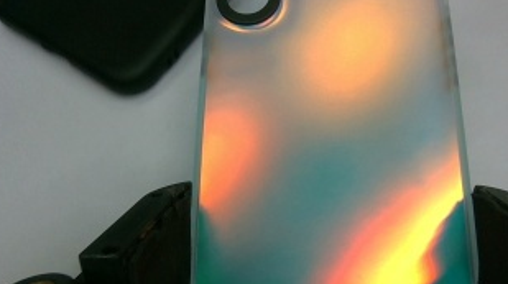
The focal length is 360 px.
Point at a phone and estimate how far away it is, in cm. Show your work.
Pixel: (336, 201)
Edge pixels: (199, 193), (467, 193)
Size in the image = 467 - 199 = 268 px
Physical size ≈ 6.4 cm
Depth = focal length * physical size / size in the image = 360 * 6.4 / 268 = 8.6 cm
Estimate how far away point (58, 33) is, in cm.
13.2
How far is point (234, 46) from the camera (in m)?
0.094
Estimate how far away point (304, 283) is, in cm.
8.0
